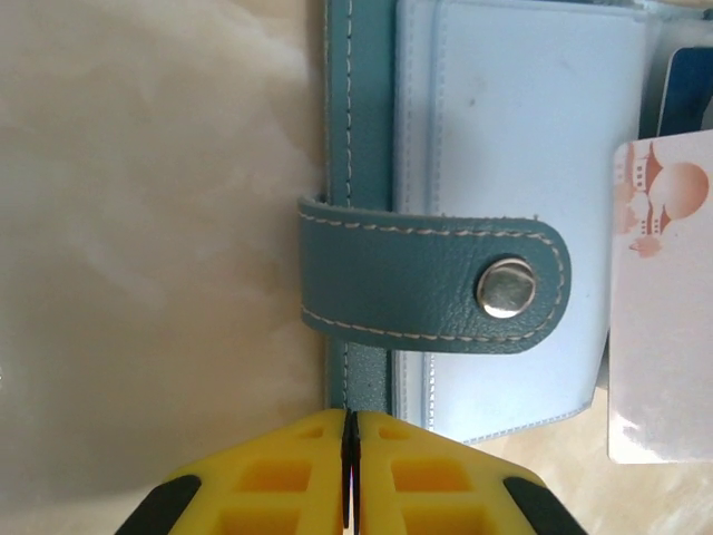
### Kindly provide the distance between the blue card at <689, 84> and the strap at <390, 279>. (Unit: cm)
Best guess: 9.0 centimeters.

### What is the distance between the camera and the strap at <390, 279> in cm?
It's about 6.8 centimeters away.

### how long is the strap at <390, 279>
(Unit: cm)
Estimated 4.4 centimeters.

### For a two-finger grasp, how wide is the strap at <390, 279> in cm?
That'd be about 2.1 centimeters.

